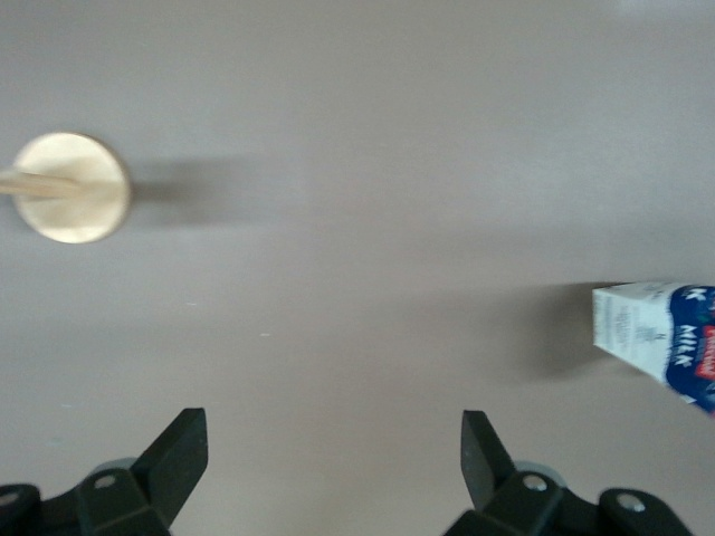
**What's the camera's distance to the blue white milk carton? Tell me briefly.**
416 millimetres from the camera.

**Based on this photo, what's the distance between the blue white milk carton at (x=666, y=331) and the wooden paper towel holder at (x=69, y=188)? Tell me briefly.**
~644 millimetres

